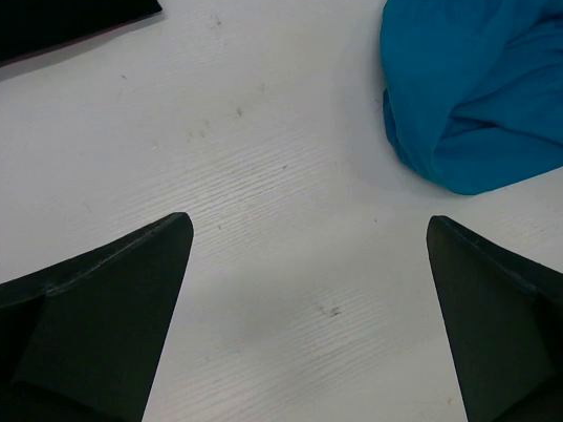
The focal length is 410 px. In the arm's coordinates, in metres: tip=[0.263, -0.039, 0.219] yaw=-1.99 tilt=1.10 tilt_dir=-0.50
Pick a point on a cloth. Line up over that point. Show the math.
Cloth: at (515, 81)
Where the gripper would land: (278, 245)
Offset right in the image: about 0.204 m
Offset up in the image: about 0.146 m
Image right, in the arm's axes = (cos(yaw), sin(yaw)) = (cos(-1.99), sin(-1.99)) = (-0.407, -0.913)
Image up, in the arm's axes = (-sin(yaw), cos(yaw)) = (0.913, -0.407)
Move = offset right * image right + offset up * image up = 0.204 * (-0.407, -0.913) + 0.146 * (0.913, -0.407) = (0.050, -0.246) m
Target = tip + move = (0.263, -0.039) + (0.050, -0.246) = (0.313, -0.285) m
Distance to move = sqrt(0.050^2 + (-0.246)^2) = 0.251 m
Lined up already (within 0.02 m)? 0.251 >= 0.02, so no
